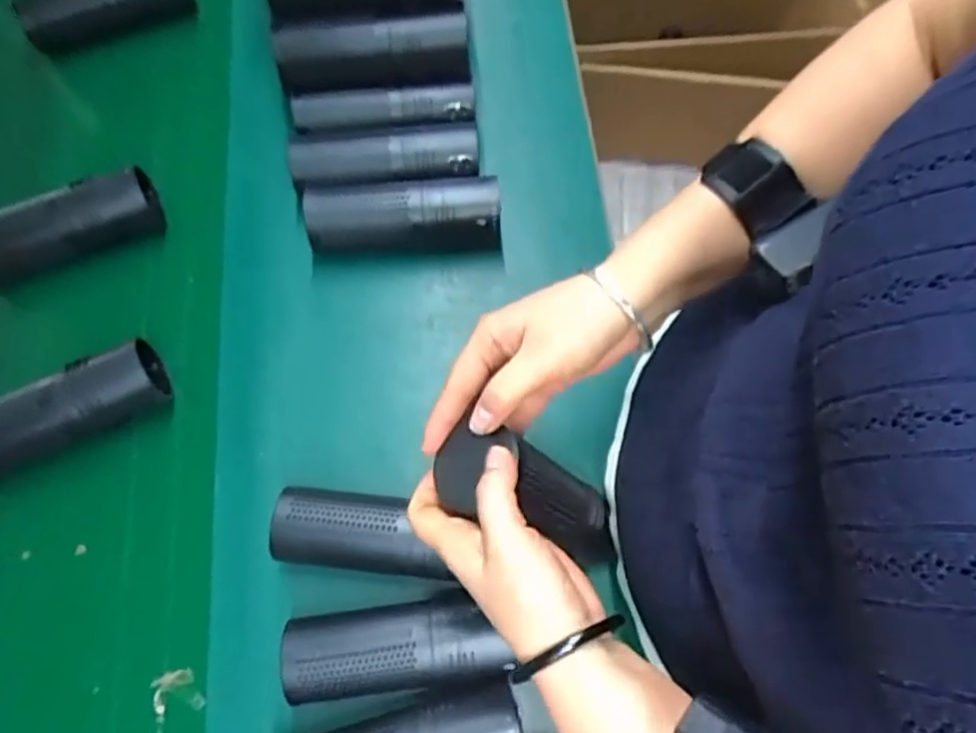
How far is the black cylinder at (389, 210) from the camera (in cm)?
56.1
